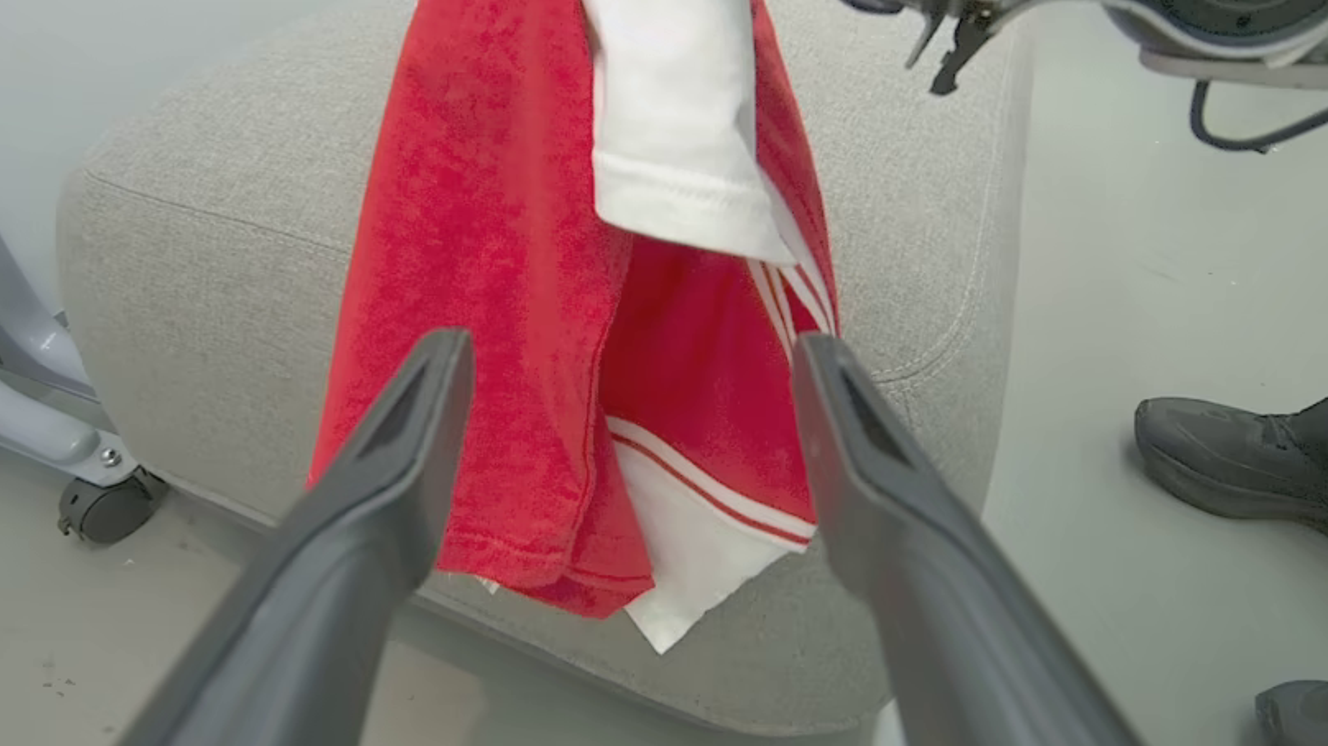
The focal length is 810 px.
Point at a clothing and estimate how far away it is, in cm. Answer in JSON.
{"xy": [589, 217], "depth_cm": 20.7}
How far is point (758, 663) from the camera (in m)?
0.38
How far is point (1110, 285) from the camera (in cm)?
94.0
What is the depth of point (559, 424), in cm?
22.5
